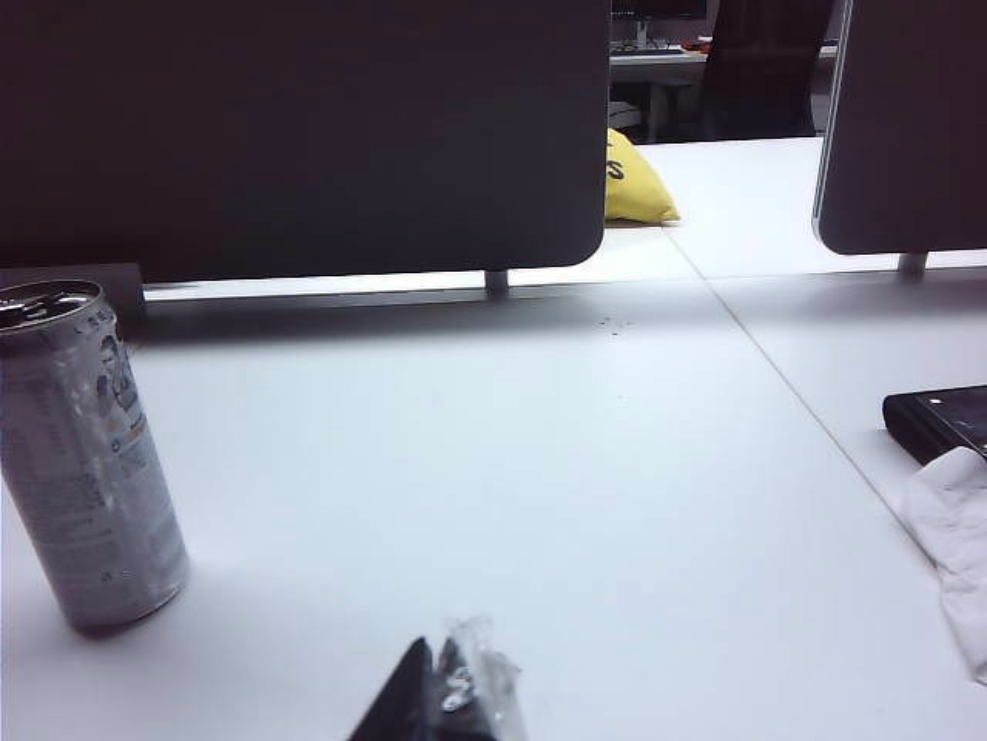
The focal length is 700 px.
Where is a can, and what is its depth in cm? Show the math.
Pixel: (84, 477)
Opposite edges: (26, 285), (126, 621)
Size in pixels = √((126 - 26)² + (621 - 285)²) = 351 px
Physical size ≈ 15.3 cm
Depth = focal length · physical size / size in pixels = 700 · 15.3 / 351 = 30.5 cm
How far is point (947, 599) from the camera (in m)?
0.316
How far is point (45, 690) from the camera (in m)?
0.293
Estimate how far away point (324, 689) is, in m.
0.290
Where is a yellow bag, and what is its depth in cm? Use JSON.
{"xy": [639, 196], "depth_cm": 81.2}
